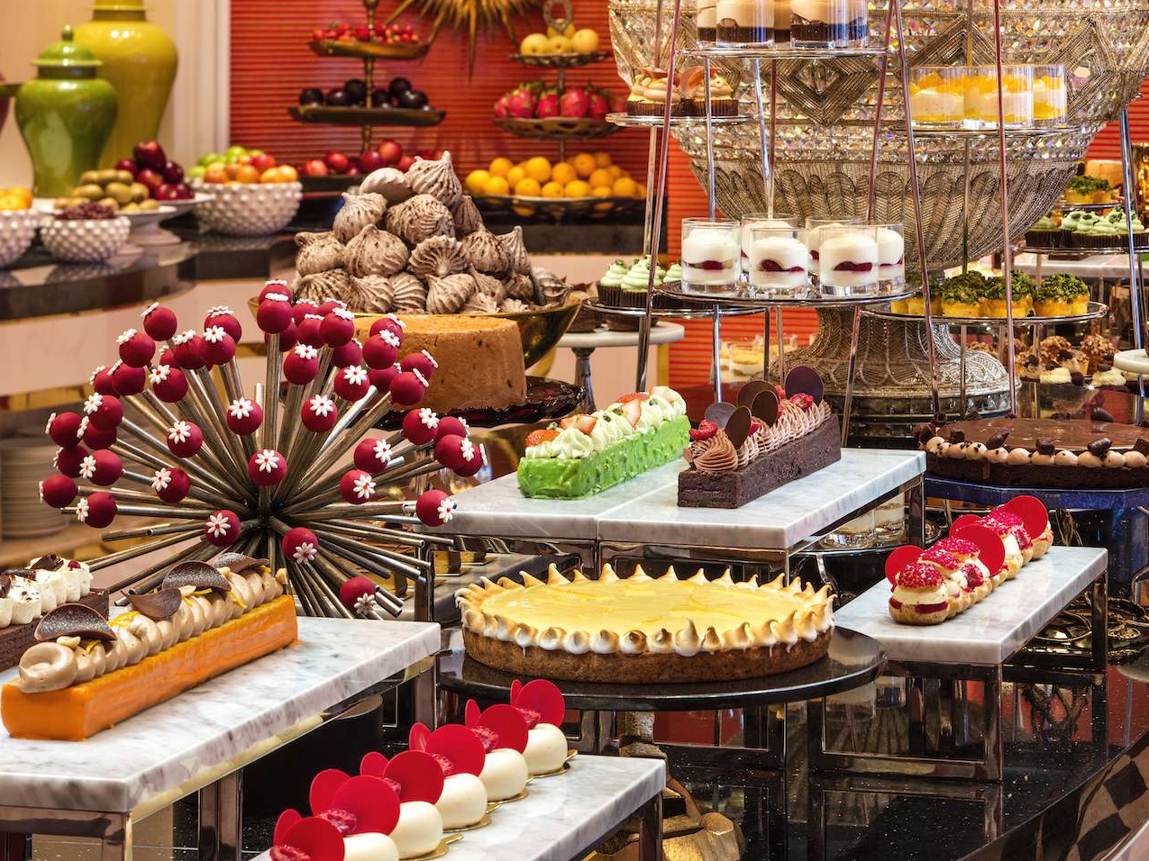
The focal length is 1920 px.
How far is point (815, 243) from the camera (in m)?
3.754
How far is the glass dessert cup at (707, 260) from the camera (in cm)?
365.2
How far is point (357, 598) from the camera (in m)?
2.488
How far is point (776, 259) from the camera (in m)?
3.609
